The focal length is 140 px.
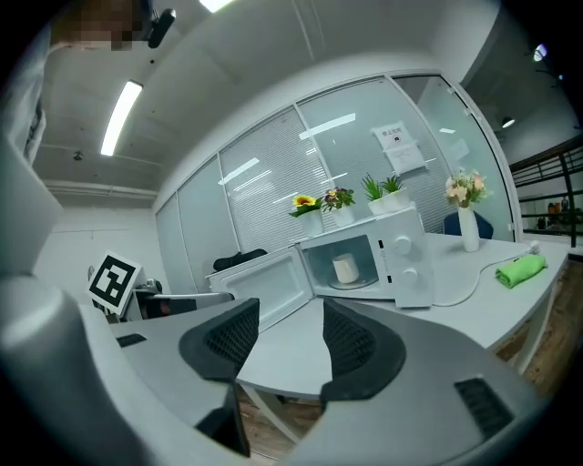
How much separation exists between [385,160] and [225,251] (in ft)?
6.018

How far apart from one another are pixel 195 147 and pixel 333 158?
6.753 feet

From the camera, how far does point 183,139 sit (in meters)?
1.781

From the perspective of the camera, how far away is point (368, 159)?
0.969 metres

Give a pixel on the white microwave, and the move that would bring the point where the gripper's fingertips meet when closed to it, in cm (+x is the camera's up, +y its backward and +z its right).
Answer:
(404, 258), offset (-0.9, -14.7, 26.4)

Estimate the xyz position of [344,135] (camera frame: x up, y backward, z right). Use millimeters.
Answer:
(855, -1026, 479)

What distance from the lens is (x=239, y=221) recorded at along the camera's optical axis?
1425 millimetres

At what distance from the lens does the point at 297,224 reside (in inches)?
47.53

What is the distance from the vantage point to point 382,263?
1.080 ft

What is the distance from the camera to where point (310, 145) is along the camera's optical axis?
3.746 ft

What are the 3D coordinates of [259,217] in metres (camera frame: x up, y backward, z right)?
(0.135, -1.338, -0.312)

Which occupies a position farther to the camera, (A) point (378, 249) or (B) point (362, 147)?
(B) point (362, 147)

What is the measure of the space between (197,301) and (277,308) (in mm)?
383

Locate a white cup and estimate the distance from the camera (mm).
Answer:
(344, 268), 464 mm

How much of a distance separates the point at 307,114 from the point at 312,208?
1.248 m

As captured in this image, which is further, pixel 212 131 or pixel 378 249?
pixel 212 131

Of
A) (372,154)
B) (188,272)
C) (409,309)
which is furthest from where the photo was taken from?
(188,272)

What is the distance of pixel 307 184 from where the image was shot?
1.168 meters

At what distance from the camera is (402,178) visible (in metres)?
0.877
